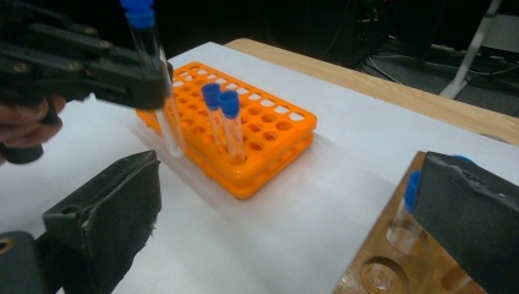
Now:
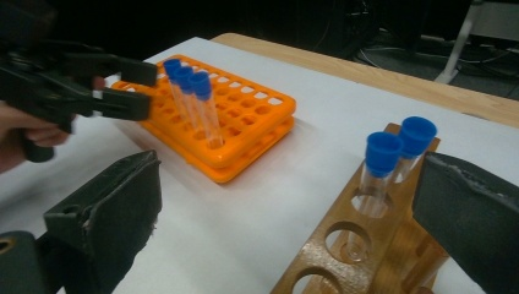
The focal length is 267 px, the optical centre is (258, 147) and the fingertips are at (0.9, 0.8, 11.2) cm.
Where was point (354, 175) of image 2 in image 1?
[386, 205]
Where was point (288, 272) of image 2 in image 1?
out of view
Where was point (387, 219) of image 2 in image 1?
[424, 257]
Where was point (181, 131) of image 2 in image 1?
[201, 143]
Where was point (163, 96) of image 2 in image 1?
[182, 105]
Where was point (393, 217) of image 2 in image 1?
[430, 255]
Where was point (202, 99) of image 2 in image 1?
[230, 118]
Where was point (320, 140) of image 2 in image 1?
[339, 157]
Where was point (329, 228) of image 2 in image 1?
[365, 262]
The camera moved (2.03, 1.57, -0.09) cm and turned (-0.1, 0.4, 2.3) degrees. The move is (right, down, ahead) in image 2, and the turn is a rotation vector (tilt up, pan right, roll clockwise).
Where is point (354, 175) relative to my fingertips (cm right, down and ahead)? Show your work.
In image 1: (386, 205)
Lens distortion: small
Without the rotation = (386, 205) rotated by (0.1, -0.4, -2.3) degrees = (386, 199)
Shift in x = 386 - 354 = 32 px
Pixels from centre = 386 - 258 = 128 px
Depth = (focal length * move right - pixels from centre * move ahead) / shift = (267 * 2.03 - 128 * (-0.09)) / 32 = (542.01 - (-11.52)) / 32 = 553.53 / 32 = 17.3 cm
Right of the camera = (x - centre x) * depth / focal length = (354 - 258) * 17.3 / 267 = 6.2 cm
Down from the camera = (y - centre y) * depth / focal length = (175 - 147) * 17.3 / 267 = 1.8 cm
Offset = (right, down, depth) - fingertips = (6.2, 1.8, 17.3) - (0.9, 0.8, 11.2) = (5.3, 1.0, 6.1) cm
Would closing now pinch that exact spot? no
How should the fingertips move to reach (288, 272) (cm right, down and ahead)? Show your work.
In image 1: out of view, so can't triangulate
Estimated depth ≈ 12.6 cm
Right of the camera = (x - centre x) * depth / focal length = (288 - 258) * 12.6 / 267 = 1.4 cm
Down from the camera = (y - centre y) * depth / focal length = (272 - 147) * 12.6 / 267 = 5.9 cm
Offset = (right, down, depth) - fingertips = (1.4, 5.9, 12.6) - (0.9, 0.8, 11.2) = (0.5, 5.1, 1.4) cm
Would closing now pinch that exact spot? no
